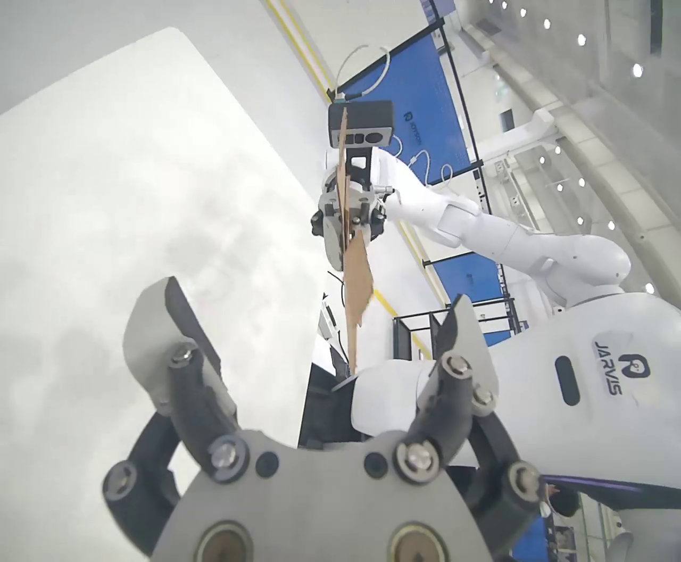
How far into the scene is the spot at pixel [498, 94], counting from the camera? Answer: 161.8 in.
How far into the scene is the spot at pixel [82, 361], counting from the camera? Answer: 10.2 in.
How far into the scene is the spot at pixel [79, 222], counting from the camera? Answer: 11.0 in.
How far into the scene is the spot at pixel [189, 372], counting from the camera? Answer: 2.9 in.
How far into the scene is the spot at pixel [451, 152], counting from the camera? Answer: 109.2 in.
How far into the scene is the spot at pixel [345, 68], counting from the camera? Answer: 94.6 in.
